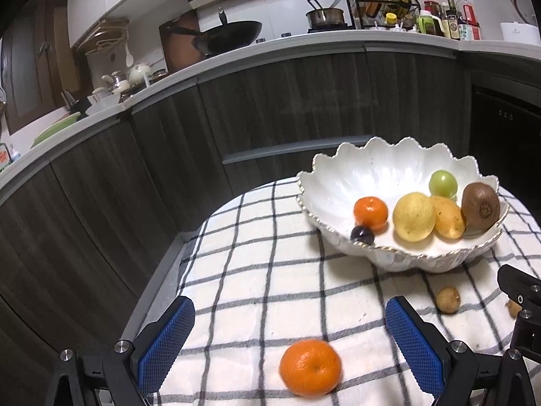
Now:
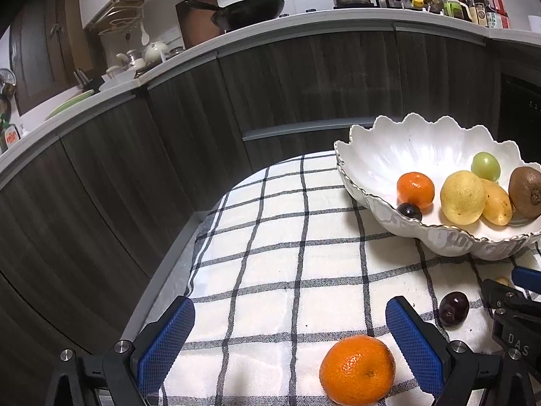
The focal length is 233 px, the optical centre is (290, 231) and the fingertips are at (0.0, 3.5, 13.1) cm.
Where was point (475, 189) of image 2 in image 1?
[422, 209]
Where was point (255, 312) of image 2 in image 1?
[231, 324]
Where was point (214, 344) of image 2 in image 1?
[198, 351]
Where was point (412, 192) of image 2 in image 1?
[366, 215]
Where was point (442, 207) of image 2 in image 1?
[395, 227]
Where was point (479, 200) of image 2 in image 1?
[427, 219]
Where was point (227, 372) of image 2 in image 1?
[209, 372]
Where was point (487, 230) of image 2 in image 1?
[440, 244]
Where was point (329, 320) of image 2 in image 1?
[291, 329]
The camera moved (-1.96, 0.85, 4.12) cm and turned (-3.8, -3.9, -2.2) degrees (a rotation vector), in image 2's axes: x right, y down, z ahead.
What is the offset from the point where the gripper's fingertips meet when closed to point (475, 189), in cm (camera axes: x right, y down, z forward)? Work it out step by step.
Same point in image 1: (422, 209)
Lens distortion: too large to triangulate
Depth by eye ≈ 17.0 cm
Right of the camera ≈ 17.9 cm
Down from the camera ≈ -4.1 cm
From the fingertips = (right, down, depth) - fingertips = (17.9, -4.1, 17.0) - (0.0, 3.5, 13.1) = (17.9, -7.6, 3.9) cm
Between the fingers? no
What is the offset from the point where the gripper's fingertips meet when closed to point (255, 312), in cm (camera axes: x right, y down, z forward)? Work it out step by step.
Same point in image 1: (231, 324)
Lens distortion: small
With the camera's turn undone = (231, 324) rotated by (3.8, 3.9, 2.2) degrees = (246, 303)
Disparity in x = 246 - 255 = -9 px, too small to triangulate
Depth by eye ≈ 19.3 cm
Right of the camera ≈ -3.0 cm
Down from the camera ≈ 7.1 cm
From the fingertips = (right, down, depth) - fingertips = (-3.0, 7.1, 19.3) - (0.0, 3.5, 13.1) = (-3.0, 3.6, 6.2) cm
Between the fingers? no
